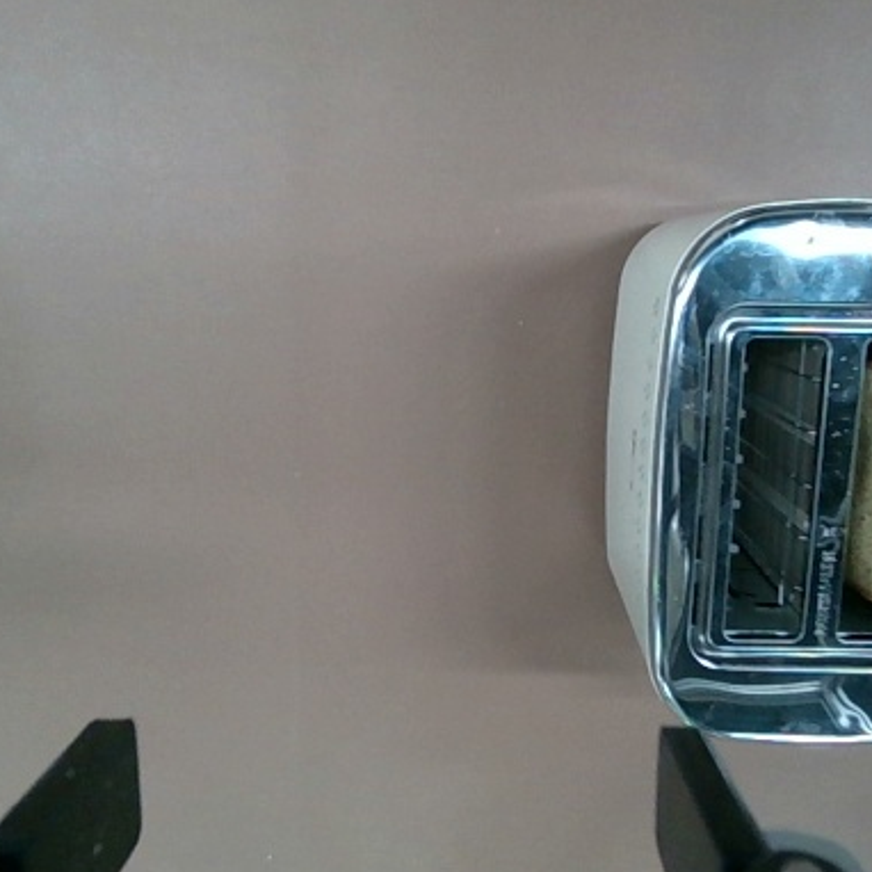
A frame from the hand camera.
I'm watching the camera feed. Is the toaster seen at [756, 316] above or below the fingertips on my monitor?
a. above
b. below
a. above

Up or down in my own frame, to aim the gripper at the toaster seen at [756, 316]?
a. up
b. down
a. up

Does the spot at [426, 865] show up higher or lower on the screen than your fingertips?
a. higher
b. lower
b. lower

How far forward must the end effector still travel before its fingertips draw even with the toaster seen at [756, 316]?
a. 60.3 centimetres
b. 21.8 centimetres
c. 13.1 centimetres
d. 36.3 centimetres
b. 21.8 centimetres

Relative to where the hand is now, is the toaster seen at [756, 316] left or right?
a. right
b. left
a. right

